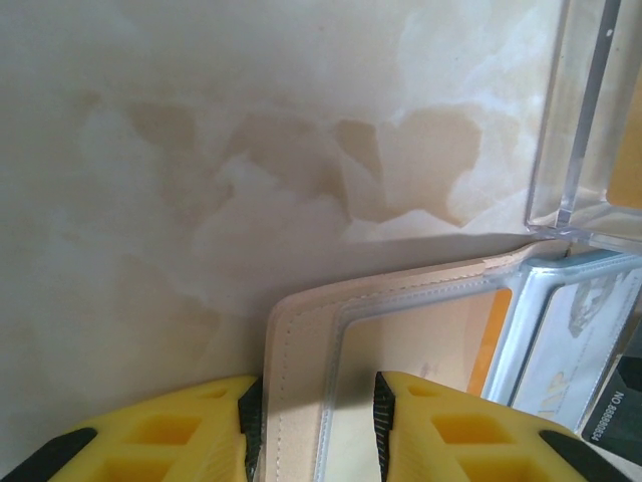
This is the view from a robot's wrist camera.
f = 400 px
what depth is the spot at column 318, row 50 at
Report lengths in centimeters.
Around 6.9 cm.
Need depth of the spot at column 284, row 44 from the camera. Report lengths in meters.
Around 0.066 m.
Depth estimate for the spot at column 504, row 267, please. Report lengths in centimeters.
Around 11.1 cm.
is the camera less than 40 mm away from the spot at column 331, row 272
No.
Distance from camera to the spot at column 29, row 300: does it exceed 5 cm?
Yes.
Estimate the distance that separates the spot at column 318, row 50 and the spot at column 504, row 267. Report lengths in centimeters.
Around 7.9 cm.
